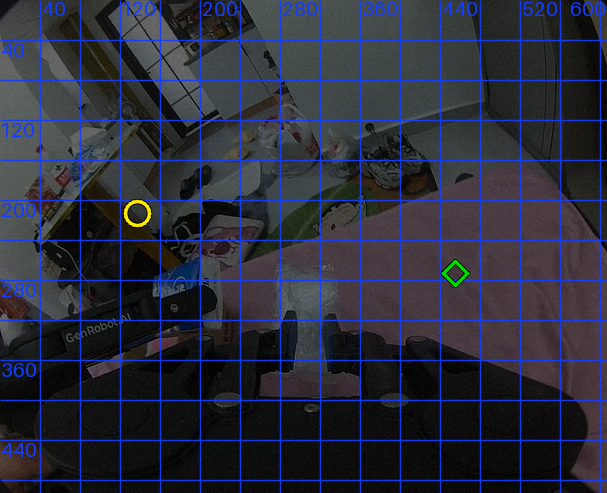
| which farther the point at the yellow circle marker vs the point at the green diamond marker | The point at the yellow circle marker. |
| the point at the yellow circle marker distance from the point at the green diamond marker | 170.4 cm. |
